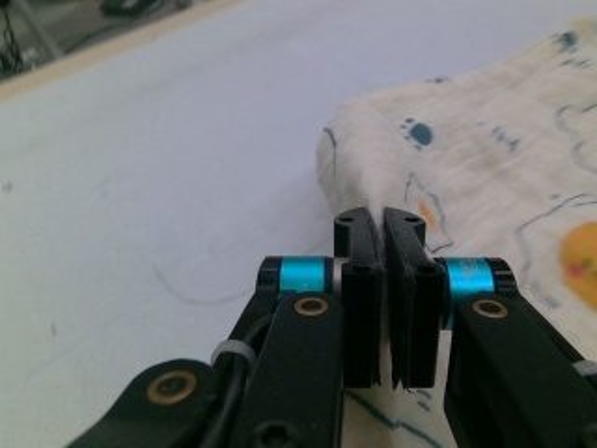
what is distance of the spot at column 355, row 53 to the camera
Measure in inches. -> Estimated at 10.1 inches.
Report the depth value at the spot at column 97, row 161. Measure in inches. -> I'd say 8.9 inches.
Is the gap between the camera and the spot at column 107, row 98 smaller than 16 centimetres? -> No.
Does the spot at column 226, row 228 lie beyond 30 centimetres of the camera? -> No.
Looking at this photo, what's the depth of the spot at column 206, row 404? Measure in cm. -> The spot at column 206, row 404 sits about 5.3 centimetres away.
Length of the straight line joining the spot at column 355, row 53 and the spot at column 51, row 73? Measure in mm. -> About 223 millimetres, straight-line.
